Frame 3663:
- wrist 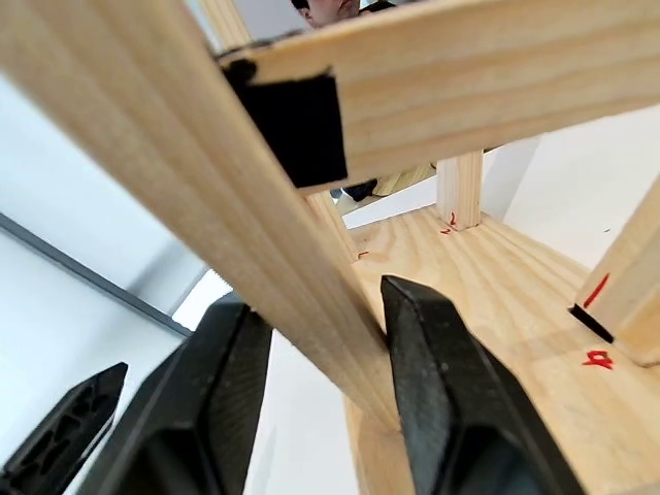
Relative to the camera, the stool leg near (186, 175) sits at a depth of 5.2 cm.
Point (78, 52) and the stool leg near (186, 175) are 1.9 cm apart.
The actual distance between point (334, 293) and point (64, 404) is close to 19.6 cm.
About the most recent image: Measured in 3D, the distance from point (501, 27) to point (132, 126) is 5.8 cm.
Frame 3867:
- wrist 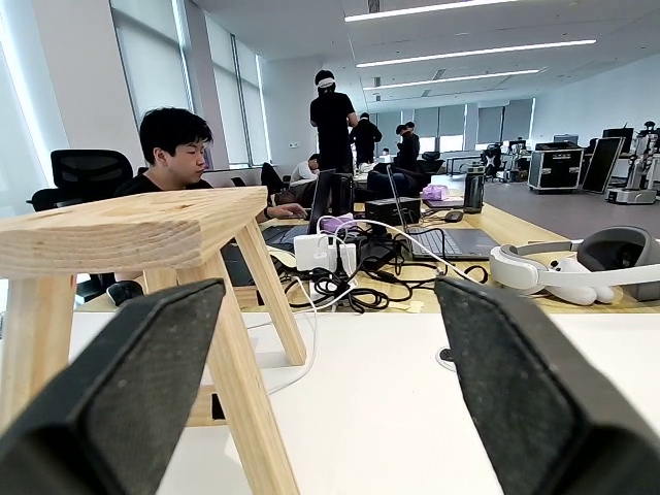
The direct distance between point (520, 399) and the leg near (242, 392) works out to 16.2 cm.
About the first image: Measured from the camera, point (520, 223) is 24.5 cm away.
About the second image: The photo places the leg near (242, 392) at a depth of 18.7 cm.
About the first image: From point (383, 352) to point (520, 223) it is 21.3 cm.
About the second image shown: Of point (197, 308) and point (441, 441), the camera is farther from point (441, 441).
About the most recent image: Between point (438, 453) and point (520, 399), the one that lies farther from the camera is point (438, 453).
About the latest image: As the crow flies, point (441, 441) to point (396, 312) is 27.5 cm.
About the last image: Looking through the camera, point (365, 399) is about 35.1 cm away.
